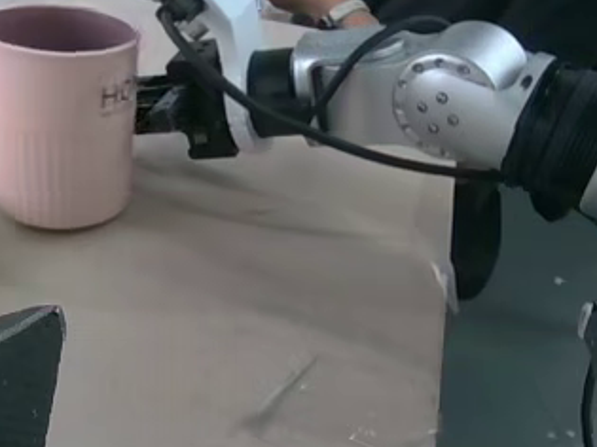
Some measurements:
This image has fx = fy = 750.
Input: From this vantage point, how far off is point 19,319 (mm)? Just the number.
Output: 91
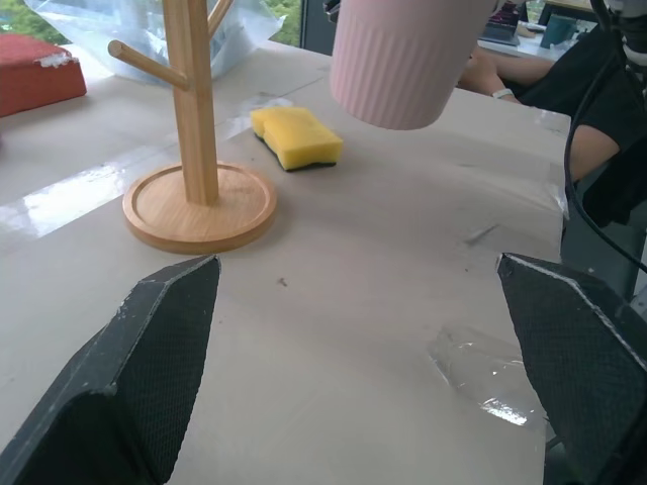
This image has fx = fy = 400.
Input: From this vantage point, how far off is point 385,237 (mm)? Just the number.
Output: 327
